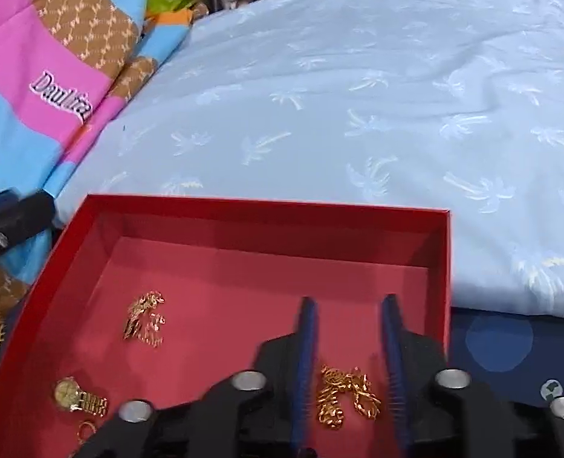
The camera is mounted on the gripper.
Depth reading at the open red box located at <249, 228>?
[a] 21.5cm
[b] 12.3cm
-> [a] 21.5cm
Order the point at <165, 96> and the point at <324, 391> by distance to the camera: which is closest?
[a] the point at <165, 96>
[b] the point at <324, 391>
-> [b] the point at <324, 391>
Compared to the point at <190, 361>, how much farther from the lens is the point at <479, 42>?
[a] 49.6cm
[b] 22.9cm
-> [b] 22.9cm
